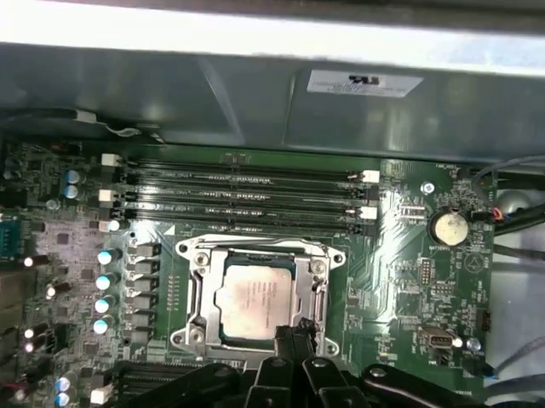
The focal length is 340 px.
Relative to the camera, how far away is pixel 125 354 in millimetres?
208

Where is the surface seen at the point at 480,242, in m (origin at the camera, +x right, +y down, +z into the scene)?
(0.131, 0.021, 0.209)

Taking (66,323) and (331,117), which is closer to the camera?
(331,117)

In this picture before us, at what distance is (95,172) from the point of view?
20.8 cm

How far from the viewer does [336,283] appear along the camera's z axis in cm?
20.9

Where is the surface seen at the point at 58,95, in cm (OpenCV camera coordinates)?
(-8.7, -4.6, 13.6)

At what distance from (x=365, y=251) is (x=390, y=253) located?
0.61 inches

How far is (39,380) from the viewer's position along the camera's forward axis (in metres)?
0.199

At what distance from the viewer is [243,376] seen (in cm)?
11.2

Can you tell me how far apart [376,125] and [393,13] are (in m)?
0.091

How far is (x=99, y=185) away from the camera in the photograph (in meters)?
0.208

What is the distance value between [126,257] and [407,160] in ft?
0.608

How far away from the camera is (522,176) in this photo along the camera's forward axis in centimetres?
22.3

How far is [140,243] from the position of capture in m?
0.208

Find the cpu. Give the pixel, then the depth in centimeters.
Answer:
(253, 298), 20.0 centimeters

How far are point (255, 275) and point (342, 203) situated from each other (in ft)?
0.224

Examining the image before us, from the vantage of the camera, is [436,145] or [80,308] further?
[80,308]

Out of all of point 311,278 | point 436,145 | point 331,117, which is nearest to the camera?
point 331,117
